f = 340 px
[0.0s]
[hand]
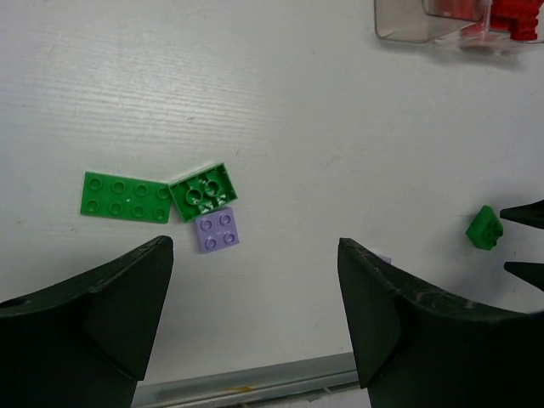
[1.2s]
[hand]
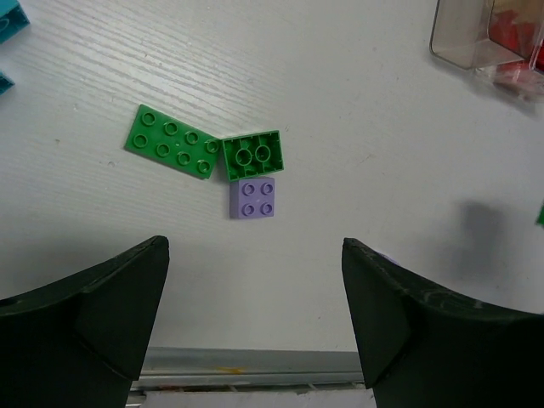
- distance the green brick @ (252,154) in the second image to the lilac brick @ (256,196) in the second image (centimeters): 3.3
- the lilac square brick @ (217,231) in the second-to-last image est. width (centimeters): 3.3
